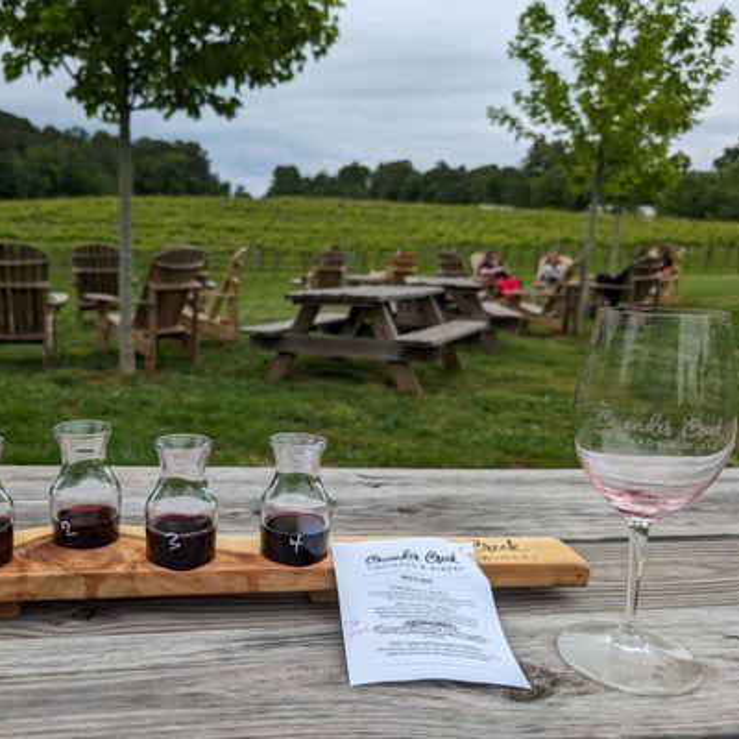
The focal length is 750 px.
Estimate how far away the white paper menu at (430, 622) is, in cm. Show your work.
Edges: (347, 676), (526, 676)
Real span ≈ 20.0 cm
Span in pixels = 526 − 347 = 179 px
Distance from the camera = focal length × real span / span in pixels = 750 × 20.0 / 179 = 83.8 cm
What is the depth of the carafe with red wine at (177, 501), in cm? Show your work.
Edges: (181, 433), (181, 571)
Real span ≈ 17.0 cm
Span in pixels = 571 − 433 = 138 px
Distance from the camera = focal length × real span / span in pixels = 750 × 17.0 / 138 = 92.4 cm
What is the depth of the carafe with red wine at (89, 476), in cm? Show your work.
Edges: (85, 419), (84, 549)
Real span ≈ 16.6 cm
Span in pixels = √((85 − 84)² + (549 − 419)²) = 130 px
Distance from the camera = focal length × real span / span in pixels = 750 × 16.6 / 130 = 95.8 cm
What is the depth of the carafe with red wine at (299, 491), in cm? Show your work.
Edges: (295, 432), (294, 566)
Real span ≈ 17.1 cm
Span in pixels = √((295 − 294)² + (566 − 432)²) = 134 px
Distance from the camera = focal length × real span / span in pixels = 750 × 17.1 / 134 = 95.7 cm
